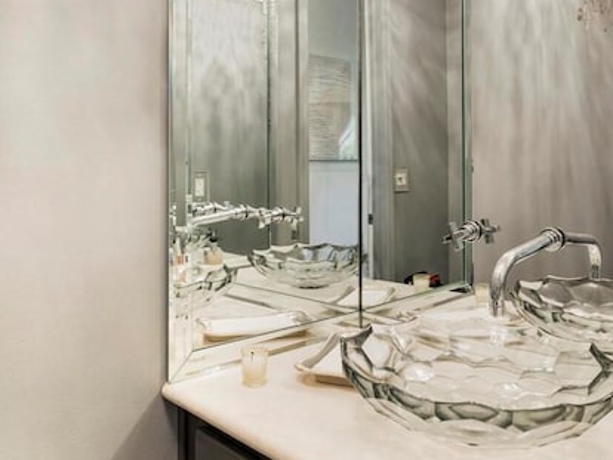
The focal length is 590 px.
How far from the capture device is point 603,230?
1.12m

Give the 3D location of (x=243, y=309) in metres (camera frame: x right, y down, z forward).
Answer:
(-0.15, 0.20, 1.49)

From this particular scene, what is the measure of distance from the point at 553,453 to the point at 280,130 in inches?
38.5

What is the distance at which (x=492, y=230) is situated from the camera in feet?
5.17

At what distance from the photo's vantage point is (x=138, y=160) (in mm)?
1202

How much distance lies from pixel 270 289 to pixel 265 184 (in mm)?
277

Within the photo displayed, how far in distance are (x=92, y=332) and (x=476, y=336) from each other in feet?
2.68

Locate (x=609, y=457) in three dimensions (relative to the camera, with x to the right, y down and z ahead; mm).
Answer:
(467, 350, 924)

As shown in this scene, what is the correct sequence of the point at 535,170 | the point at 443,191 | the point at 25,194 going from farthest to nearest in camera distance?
the point at 443,191 → the point at 535,170 → the point at 25,194

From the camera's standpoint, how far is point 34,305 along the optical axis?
109 cm

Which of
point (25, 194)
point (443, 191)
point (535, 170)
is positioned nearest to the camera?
point (25, 194)

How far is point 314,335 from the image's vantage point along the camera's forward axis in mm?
1594

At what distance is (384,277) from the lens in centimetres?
176

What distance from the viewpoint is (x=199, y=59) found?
131 centimetres

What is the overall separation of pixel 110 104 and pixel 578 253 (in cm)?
97

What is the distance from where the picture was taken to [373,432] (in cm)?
103

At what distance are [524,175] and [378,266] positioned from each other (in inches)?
20.2

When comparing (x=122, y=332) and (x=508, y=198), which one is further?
(x=508, y=198)

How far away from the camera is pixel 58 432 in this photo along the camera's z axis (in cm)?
114

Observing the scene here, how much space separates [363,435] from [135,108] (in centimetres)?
75

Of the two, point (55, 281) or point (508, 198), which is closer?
point (55, 281)

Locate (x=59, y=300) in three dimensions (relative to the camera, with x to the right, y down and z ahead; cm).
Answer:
(-45, 13, 112)

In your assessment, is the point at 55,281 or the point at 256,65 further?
the point at 256,65
